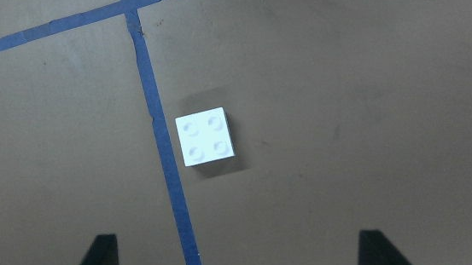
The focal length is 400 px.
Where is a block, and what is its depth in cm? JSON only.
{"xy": [203, 131], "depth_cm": 25.2}
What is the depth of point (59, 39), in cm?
29.6
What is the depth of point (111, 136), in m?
0.28
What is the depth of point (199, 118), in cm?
25.4
